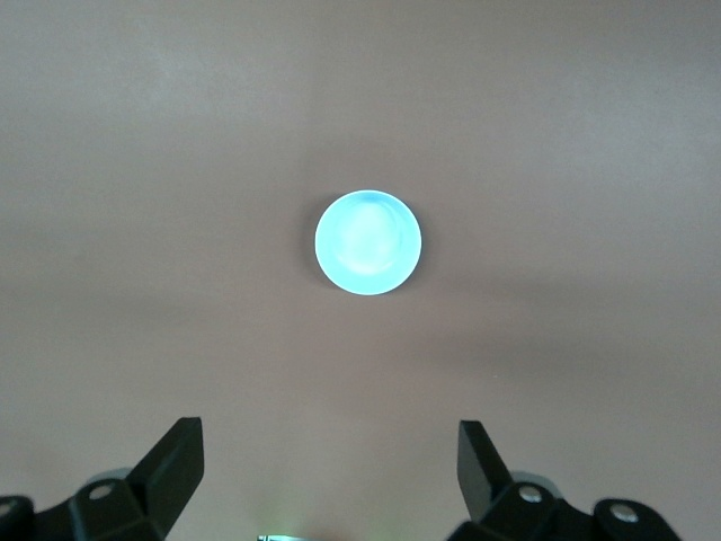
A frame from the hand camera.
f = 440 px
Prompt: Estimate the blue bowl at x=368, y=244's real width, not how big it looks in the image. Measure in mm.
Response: 123 mm

